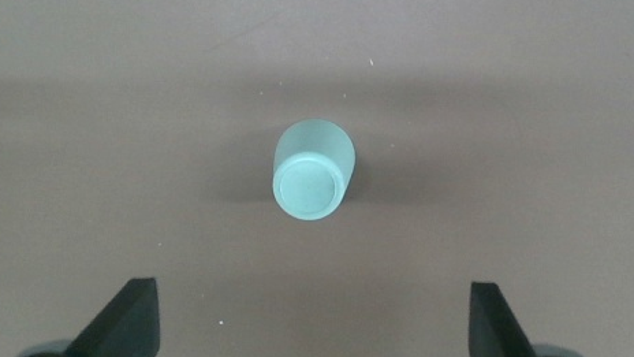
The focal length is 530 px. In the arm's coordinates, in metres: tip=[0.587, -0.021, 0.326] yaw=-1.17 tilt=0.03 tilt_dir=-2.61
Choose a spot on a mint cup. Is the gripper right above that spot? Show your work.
Mint cup: pixel (314, 173)
Where the gripper would land: (337, 114)
Error right in the picture ≈ -0.018 m
Error up in the picture ≈ -0.032 m
Picture right, in the arm's axes = (cos(yaw), sin(yaw)) = (cos(-1.17), sin(-1.17)) = (0.390, -0.921)
Picture up, in the arm's axes = (-sin(yaw), cos(yaw)) = (0.921, 0.390)
Move = error right * picture right + error up * picture up = -0.018 * (0.390, -0.921) + (-0.032) * (0.921, 0.390) = (-0.036, 0.004) m
New position = tip + move = (0.587, -0.021) + (-0.036, 0.004) = (0.551, -0.017) m
Distance to move = sqrt((-0.036)^2 + 0.004^2) = 0.036 m
Lined up (within 0.02 m)? 0.036 >= 0.02, so no
